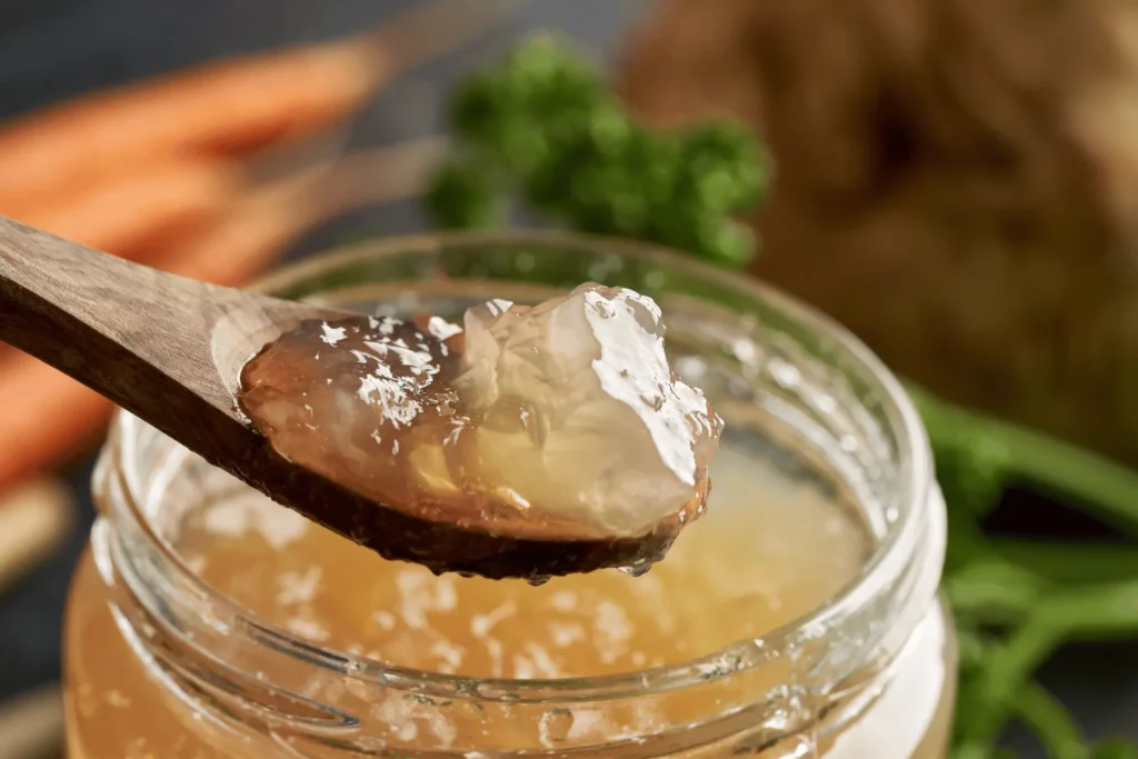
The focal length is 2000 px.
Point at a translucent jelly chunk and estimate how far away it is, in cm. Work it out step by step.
Position in the image: (496, 415)
Endpoints: (240, 393), (718, 435)
Span in pixels = sqrt((718 - 240)^2 + (435 - 393)^2) = 480 px
Actual span: about 4.5 cm
Depth = focal length * actual span / span in pixels = 2000 * 4.5 / 480 = 18.8 cm
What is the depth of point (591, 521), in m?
0.184
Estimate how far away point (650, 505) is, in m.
0.183
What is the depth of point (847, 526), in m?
0.236
